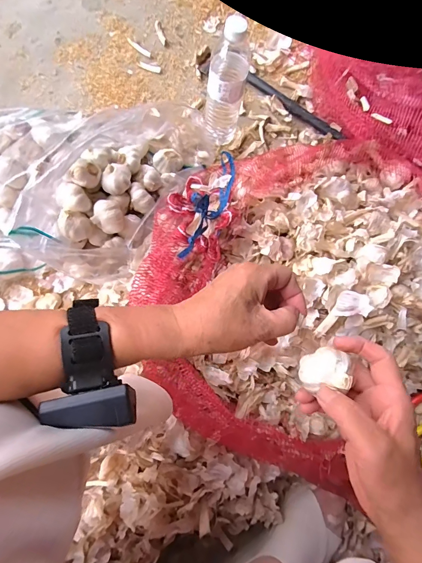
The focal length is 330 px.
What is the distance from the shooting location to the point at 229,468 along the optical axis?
0.450 m

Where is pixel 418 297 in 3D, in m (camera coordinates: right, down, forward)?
(0.292, 0.022, 0.471)

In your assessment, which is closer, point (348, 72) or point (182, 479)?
point (182, 479)

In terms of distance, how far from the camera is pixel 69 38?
704 mm

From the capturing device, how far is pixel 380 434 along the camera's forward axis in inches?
9.56

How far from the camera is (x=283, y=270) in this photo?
0.994 feet

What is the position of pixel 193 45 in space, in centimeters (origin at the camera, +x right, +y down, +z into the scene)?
(-3.8, -50.2, 71.1)

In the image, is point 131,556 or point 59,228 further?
point 59,228

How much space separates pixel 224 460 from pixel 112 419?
0.852 ft

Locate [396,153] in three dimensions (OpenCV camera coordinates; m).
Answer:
(0.320, -0.220, 0.576)

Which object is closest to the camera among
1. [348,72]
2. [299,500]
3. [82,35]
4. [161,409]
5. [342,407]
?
[342,407]

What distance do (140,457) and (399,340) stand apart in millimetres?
401

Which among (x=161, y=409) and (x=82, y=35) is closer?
(x=161, y=409)

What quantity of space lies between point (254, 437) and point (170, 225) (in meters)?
0.348

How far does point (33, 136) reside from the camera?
1.859 ft

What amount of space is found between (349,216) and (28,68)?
70.1 cm

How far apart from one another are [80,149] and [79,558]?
554 mm

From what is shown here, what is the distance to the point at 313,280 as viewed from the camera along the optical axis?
511mm

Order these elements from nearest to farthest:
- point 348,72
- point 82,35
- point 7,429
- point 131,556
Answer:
point 7,429 < point 131,556 < point 348,72 < point 82,35

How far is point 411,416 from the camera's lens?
10.37 inches

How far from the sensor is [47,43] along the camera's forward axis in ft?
2.294

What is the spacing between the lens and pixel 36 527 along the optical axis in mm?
181

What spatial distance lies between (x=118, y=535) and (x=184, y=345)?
35.2 cm
